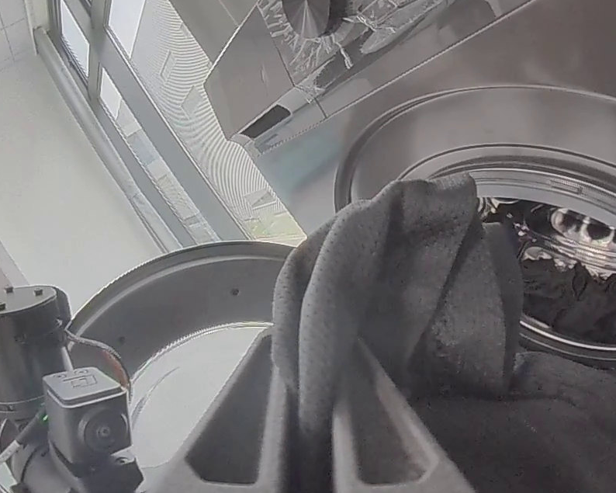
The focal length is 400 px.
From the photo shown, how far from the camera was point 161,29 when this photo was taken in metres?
1.86

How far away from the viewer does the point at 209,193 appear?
283.6 cm

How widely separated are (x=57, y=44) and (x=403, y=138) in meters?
4.18

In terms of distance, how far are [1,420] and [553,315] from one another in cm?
58.1

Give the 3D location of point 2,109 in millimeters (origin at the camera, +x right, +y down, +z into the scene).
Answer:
(-2917, -1093, 3105)

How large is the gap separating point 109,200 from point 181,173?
1.24 m

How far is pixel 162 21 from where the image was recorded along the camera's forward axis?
5.938 ft

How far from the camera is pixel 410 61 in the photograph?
0.23 m

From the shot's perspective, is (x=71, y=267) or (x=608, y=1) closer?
(x=608, y=1)

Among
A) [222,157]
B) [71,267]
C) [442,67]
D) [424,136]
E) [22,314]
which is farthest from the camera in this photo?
[71,267]

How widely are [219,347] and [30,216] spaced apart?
12.129 ft

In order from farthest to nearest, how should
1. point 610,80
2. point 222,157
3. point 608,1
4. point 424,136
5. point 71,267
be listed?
point 71,267, point 222,157, point 424,136, point 610,80, point 608,1

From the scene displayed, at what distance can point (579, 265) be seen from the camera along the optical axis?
22.11 inches

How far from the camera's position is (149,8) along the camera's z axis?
181.1 centimetres

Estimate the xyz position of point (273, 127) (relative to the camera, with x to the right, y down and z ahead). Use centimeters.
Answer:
(-3.7, -12.4, 41.3)

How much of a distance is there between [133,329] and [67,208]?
3.62 meters

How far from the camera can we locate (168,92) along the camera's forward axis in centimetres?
230.6

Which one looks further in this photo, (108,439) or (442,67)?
(442,67)

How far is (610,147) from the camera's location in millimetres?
190

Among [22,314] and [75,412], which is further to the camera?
[22,314]

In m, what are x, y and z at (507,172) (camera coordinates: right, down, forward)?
(0.135, -0.044, 0.254)

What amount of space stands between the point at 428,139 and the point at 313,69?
10.5 cm

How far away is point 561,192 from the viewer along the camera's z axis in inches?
9.21
